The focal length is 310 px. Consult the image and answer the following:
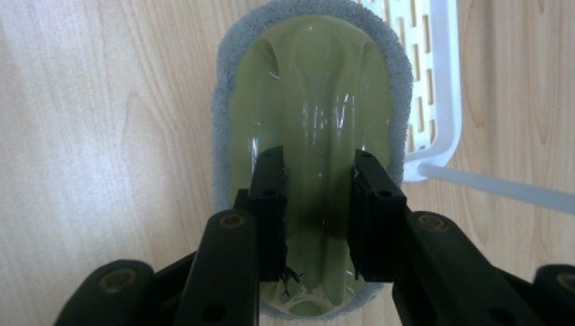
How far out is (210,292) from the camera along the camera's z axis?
0.172ft

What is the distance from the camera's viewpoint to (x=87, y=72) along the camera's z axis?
14.9cm

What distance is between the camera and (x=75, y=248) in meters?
0.160

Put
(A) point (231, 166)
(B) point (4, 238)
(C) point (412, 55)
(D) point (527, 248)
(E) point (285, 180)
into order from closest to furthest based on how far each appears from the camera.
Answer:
(E) point (285, 180) → (A) point (231, 166) → (B) point (4, 238) → (C) point (412, 55) → (D) point (527, 248)

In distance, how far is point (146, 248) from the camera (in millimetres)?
171

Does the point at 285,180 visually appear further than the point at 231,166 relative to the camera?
No

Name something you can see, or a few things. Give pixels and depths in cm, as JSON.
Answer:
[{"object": "olive-green scrubber", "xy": [312, 75], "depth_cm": 8.7}]

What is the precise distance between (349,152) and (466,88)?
0.175 m

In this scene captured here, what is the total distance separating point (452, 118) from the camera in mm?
190

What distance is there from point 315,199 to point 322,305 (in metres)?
0.034

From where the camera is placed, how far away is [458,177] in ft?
0.517

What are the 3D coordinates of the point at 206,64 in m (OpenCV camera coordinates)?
(-0.044, -0.053, 0.164)

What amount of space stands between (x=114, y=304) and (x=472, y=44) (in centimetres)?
24.9

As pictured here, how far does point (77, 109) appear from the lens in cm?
15.0

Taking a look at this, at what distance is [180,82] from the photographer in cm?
16.2

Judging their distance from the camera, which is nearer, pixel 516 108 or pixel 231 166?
pixel 231 166

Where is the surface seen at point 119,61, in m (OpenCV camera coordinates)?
(-0.084, -0.051, 0.152)

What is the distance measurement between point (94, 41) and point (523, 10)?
277 millimetres
